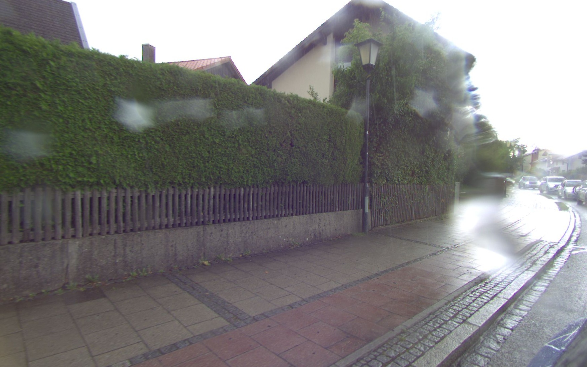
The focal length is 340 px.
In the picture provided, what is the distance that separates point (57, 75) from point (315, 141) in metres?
4.04

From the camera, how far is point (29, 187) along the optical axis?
135 inches

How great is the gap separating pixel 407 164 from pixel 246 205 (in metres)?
5.80

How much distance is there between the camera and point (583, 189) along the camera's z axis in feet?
67.0

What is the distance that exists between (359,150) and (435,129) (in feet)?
11.4

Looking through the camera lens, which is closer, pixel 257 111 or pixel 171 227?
pixel 171 227

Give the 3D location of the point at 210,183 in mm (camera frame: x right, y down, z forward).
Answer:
(-1220, -5, 4871)

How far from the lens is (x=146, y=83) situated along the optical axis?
4190mm

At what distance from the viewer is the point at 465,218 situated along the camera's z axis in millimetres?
10978

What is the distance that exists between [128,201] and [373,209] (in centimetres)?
547

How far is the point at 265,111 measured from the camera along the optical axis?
5.51 meters

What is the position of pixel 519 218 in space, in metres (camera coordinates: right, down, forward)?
(7.85, 1.17, 11.82)

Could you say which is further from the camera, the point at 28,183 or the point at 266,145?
the point at 266,145

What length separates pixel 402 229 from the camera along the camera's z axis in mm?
8140

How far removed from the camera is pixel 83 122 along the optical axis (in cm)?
368

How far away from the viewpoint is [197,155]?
184 inches

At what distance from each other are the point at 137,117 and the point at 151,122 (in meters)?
0.17

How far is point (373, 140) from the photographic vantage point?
8059 mm

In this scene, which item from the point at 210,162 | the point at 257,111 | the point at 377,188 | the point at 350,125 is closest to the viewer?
the point at 210,162

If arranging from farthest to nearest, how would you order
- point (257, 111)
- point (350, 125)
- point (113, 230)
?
point (350, 125) → point (257, 111) → point (113, 230)

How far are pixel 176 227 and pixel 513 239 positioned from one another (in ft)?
23.8

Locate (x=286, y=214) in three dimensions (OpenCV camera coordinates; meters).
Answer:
(-0.13, 0.53, 6.01)

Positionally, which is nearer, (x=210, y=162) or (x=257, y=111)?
(x=210, y=162)
